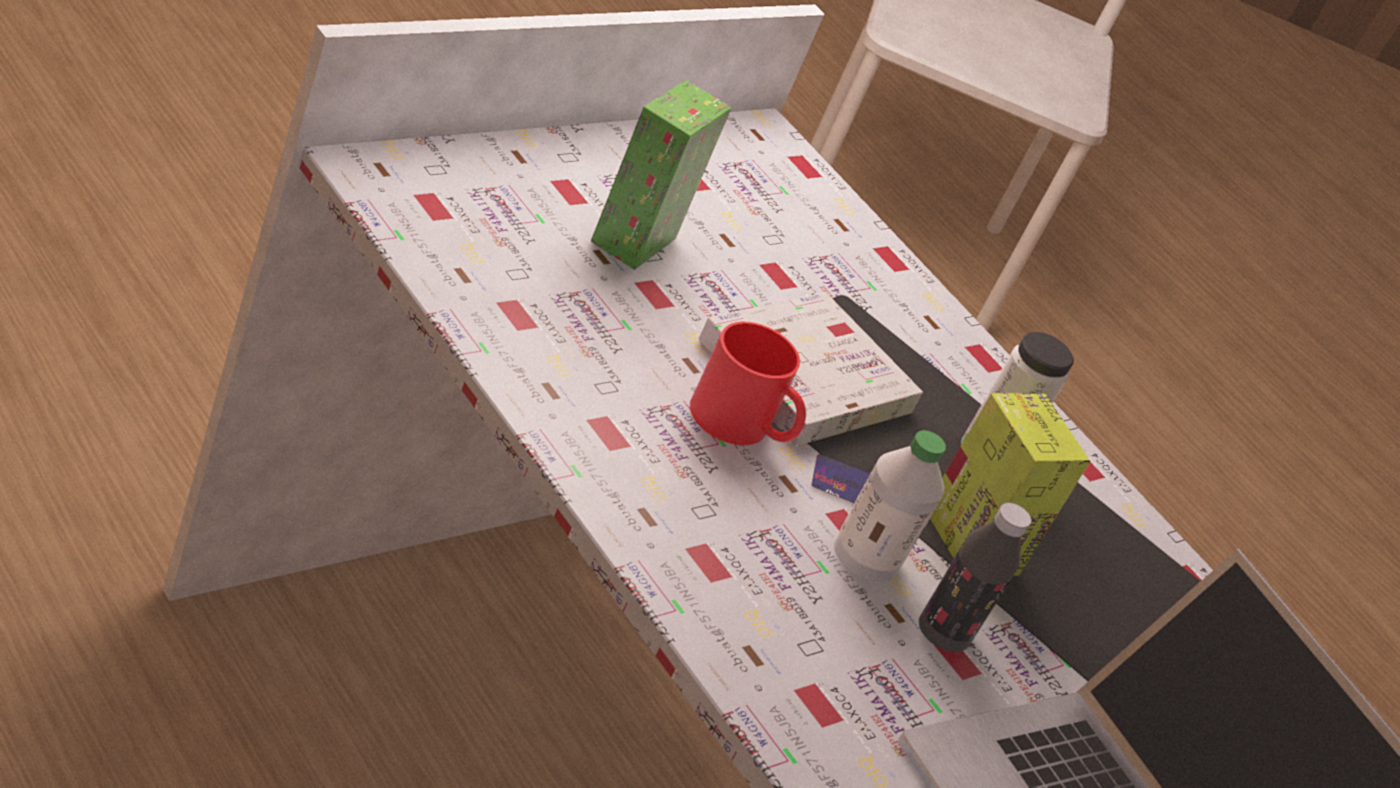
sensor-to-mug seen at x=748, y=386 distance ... 2.0 m
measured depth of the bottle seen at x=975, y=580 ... 1.9 m
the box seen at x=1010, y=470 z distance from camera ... 2.0 m
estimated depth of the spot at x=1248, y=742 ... 1.8 m
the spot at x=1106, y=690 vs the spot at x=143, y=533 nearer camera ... The spot at x=1106, y=690
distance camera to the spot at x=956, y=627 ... 1.9 m
